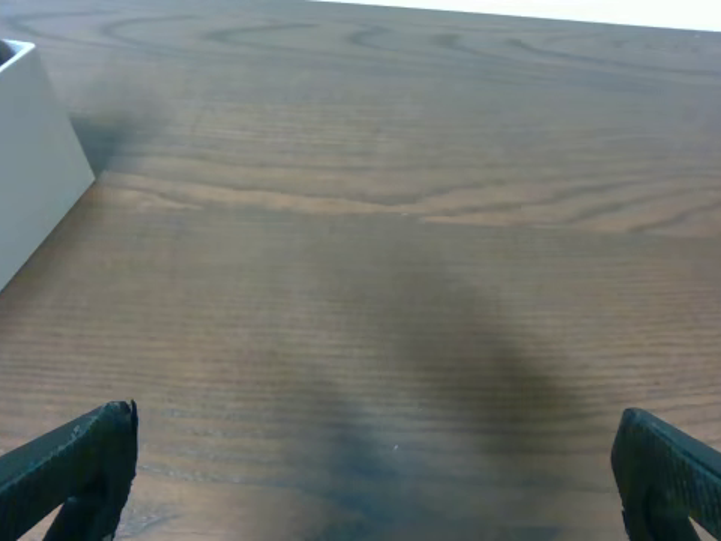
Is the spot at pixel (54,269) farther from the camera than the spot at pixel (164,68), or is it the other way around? The farther one is the spot at pixel (164,68).
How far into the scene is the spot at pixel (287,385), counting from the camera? The depth is 237 mm.
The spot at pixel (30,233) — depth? About 275 mm from the camera.
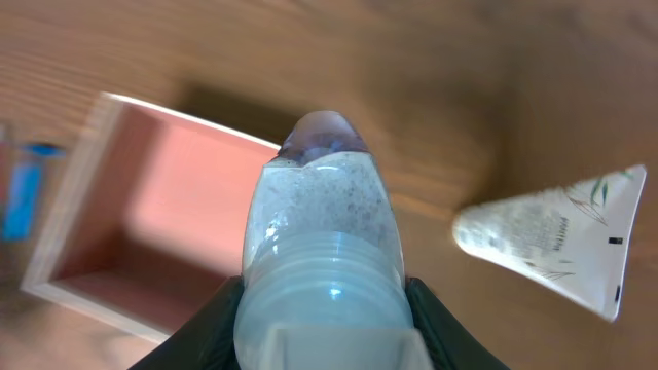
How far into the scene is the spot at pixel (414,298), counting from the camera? The depth is 80 mm.
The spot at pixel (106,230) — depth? About 360 mm from the camera.
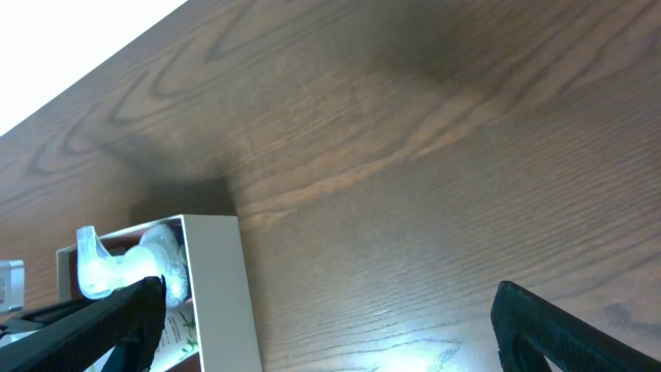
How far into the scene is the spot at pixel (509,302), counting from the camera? The depth is 87 mm.
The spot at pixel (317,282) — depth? About 364 mm from the camera.
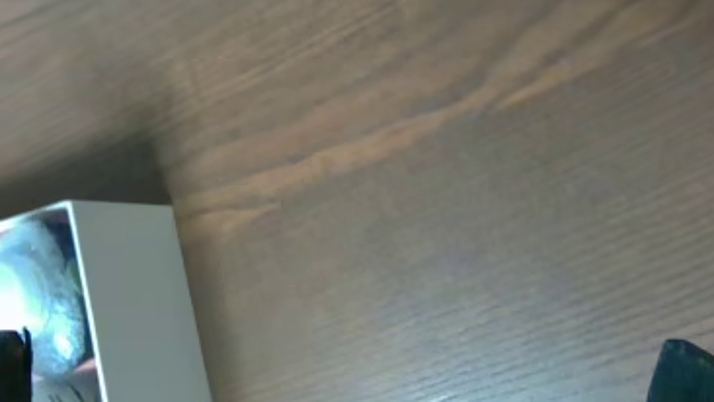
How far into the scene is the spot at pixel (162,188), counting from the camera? The depth is 408 mm.
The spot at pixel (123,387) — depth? About 326 mm from the camera.
